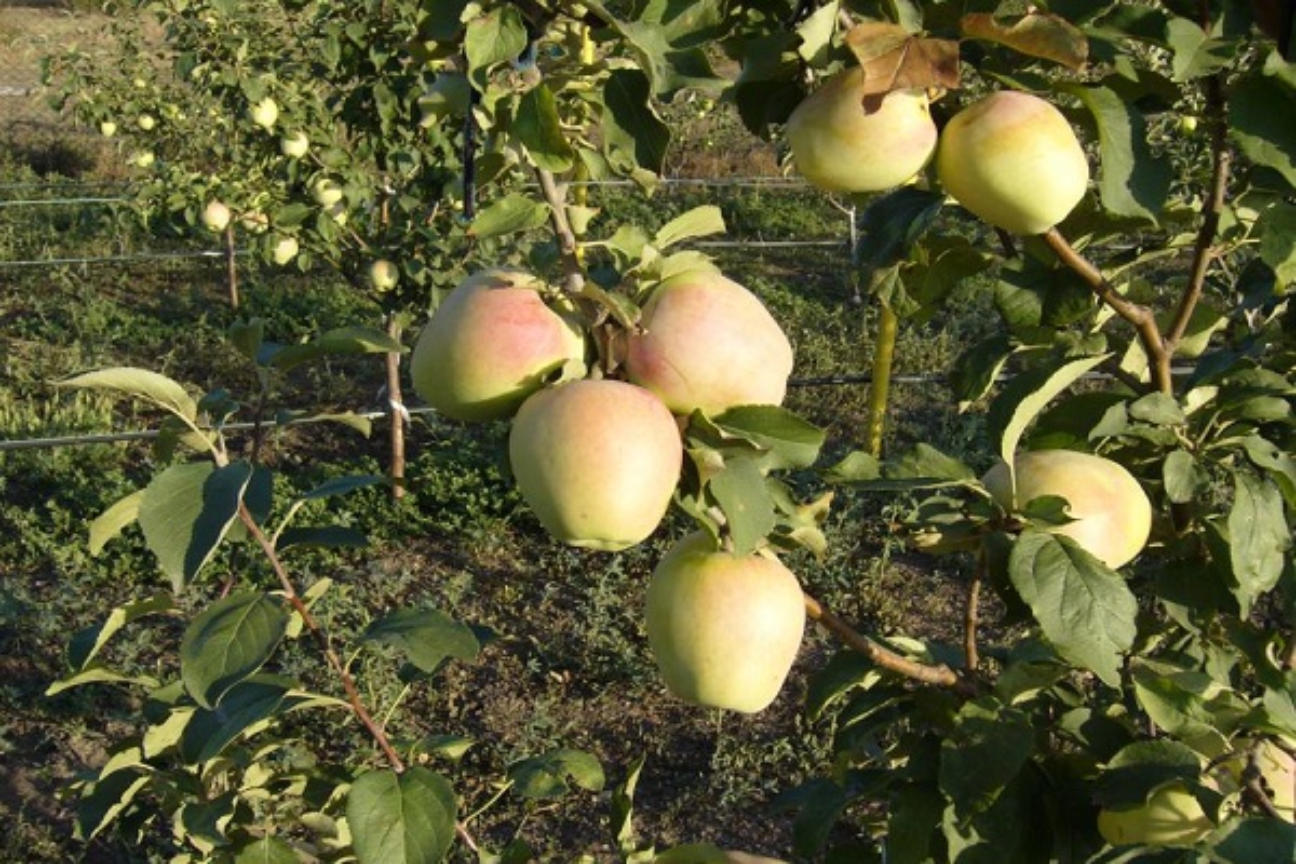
the large green leaf at (1076,601) longest visible dimension:
85 millimetres.
the small unripe apple at (1085,497) estimated length:
82 millimetres.
grip width for the green apple at (724,625):
77 millimetres.
the large green leaf at (1076,601) range from camera:
980 millimetres.
